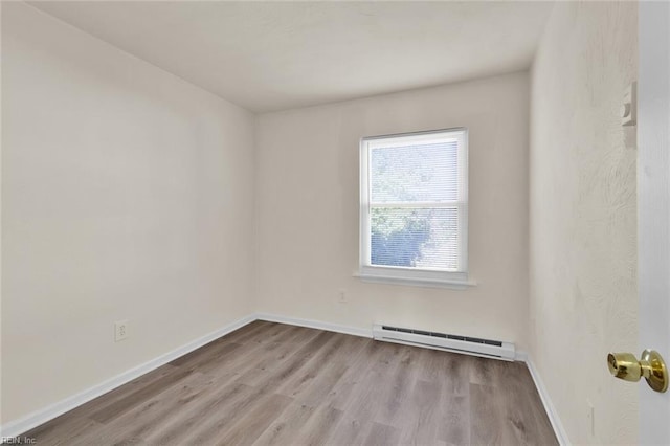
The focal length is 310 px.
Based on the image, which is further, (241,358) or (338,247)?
(338,247)

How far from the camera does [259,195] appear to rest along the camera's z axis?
148 inches

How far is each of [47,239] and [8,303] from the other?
0.39m

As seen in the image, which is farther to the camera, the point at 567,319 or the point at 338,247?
the point at 338,247

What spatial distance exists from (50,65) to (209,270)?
1.95 m

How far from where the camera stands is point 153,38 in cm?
216

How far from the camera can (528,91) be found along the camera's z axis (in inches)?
103

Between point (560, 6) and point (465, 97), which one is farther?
point (465, 97)

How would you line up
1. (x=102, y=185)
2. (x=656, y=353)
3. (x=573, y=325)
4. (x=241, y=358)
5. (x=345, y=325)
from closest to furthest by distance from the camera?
(x=656, y=353), (x=573, y=325), (x=102, y=185), (x=241, y=358), (x=345, y=325)

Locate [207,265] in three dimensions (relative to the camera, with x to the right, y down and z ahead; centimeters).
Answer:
(-126, 42, 310)

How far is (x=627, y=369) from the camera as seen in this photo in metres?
0.54

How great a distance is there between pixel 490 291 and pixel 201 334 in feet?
8.93

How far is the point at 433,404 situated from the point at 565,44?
7.25 ft

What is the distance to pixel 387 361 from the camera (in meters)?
2.66

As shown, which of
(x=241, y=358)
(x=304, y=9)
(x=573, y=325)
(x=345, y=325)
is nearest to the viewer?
(x=573, y=325)

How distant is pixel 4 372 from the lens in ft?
5.66

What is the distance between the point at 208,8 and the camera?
1.85 meters

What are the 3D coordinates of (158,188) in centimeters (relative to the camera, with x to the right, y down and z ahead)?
(-146, -28, 259)

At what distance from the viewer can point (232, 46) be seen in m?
2.26

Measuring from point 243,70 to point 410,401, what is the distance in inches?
112

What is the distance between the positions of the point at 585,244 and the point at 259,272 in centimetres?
318

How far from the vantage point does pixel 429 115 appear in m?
2.96

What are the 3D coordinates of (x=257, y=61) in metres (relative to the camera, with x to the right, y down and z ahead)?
(-0.62, -1.28, 2.48)
